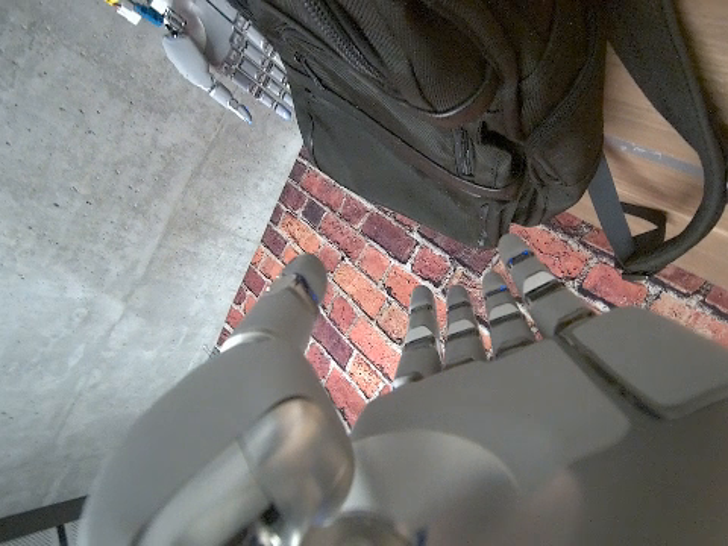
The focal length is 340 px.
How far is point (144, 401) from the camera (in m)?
1.20
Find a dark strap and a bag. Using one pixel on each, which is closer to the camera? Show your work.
Dark strap: pixel (646, 38), depth ~ 20.9 cm
Bag: pixel (446, 90), depth ~ 15.7 cm
Depths: 15.7 < 20.9
Closer to the camera: bag
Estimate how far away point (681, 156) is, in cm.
30.8
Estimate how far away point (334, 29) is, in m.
0.14
